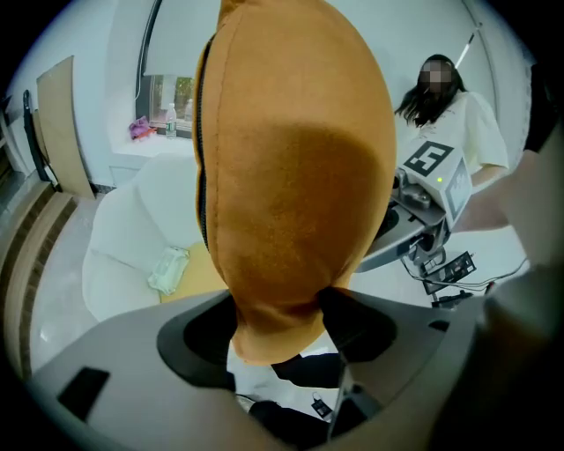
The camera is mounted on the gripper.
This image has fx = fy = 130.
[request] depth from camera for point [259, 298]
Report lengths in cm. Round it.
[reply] It's 7 cm away.
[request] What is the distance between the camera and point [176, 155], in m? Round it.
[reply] Looks like 0.39 m.
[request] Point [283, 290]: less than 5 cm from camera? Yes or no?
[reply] no
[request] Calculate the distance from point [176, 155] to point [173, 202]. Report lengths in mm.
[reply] It comes to 179 mm.
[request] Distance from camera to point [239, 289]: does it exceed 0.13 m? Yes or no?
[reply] no
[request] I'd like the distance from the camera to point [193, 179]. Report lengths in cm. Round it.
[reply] 45 cm from the camera.
